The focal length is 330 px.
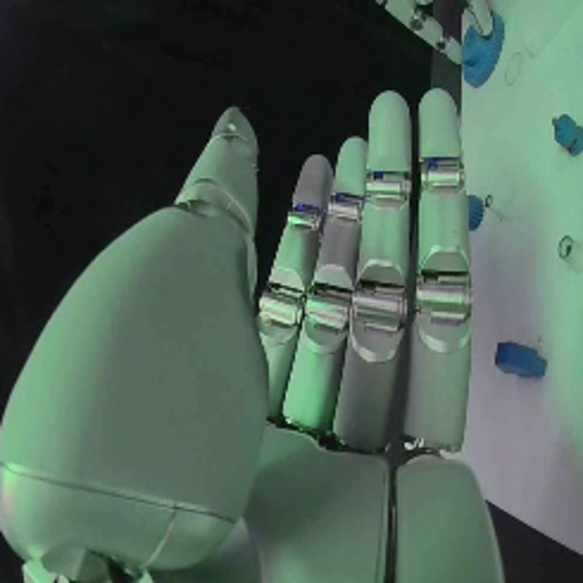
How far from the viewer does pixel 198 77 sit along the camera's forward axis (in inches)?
24.64

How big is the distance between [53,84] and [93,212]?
0.342 m

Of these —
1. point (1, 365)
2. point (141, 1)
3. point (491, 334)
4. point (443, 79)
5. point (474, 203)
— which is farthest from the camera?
point (141, 1)

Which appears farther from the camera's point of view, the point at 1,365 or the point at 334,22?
the point at 334,22

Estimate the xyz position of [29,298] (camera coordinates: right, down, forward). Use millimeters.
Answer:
(-528, 29, 514)

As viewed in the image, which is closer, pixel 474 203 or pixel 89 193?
pixel 474 203

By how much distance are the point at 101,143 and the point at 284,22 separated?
496 millimetres

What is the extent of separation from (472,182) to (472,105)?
72 millimetres

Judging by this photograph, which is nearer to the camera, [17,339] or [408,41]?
[17,339]

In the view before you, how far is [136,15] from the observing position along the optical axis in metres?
0.631

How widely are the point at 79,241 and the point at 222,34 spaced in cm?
50.8

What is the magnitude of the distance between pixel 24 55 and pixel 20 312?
60.2 centimetres

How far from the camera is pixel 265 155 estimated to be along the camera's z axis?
0.618m

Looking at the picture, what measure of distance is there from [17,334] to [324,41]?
0.872 metres

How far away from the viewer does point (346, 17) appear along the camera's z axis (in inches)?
27.19

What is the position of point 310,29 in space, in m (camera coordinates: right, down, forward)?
(0.067, -0.496, 0.674)

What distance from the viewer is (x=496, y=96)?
233 millimetres

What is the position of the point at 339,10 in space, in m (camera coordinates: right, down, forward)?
(0.148, -0.556, 0.692)

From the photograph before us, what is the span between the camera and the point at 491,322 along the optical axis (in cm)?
19.8

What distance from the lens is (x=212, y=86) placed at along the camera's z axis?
62.6 centimetres

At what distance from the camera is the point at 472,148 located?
26.6cm

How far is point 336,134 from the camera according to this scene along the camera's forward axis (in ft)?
2.112

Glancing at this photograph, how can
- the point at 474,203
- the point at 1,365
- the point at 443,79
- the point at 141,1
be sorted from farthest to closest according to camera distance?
the point at 141,1 → the point at 1,365 → the point at 443,79 → the point at 474,203
